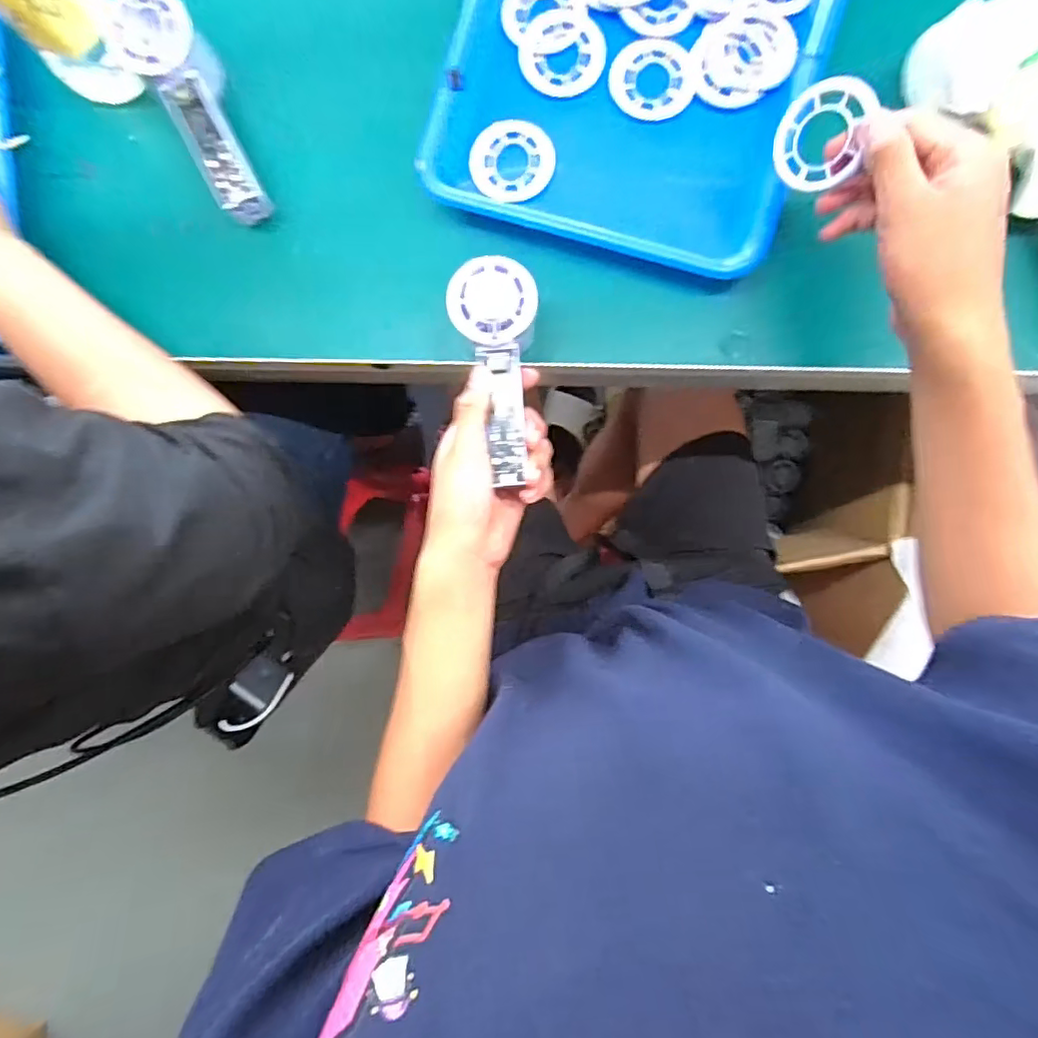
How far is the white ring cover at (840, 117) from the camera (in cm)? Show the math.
Edge pixels: (825, 78), (825, 191)
Real size ≈ 6.8 cm
Size in the image = 191 - 78 = 113 px
Focal length ≈ 580 px
Depth = focal length × real size / size in the image = 580 × 6.8 / 113 = 34.9 cm
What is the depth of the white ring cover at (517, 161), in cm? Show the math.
Edge pixels: (467, 161), (555, 161)
Real size ≈ 6.6 cm
Size in the image = 555 - 467 = 88 px
Depth = focal length × real size / size in the image = 580 × 6.6 / 88 = 43.5 cm
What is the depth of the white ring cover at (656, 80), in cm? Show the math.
Edge pixels: (607, 81), (694, 82)
Real size ≈ 6.4 cm
Size in the image = √((694 - 607)² + (82 - 81)²) = 87 px
Depth = focal length × real size / size in the image = 580 × 6.4 / 87 = 42.7 cm
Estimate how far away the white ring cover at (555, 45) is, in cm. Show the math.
Edge pixels: (561, 7), (561, 98)
Real size ≈ 6.7 cm
Size in the image = 98 - 7 = 91 px
Depth = focal length × real size / size in the image = 580 × 6.7 / 91 = 42.7 cm
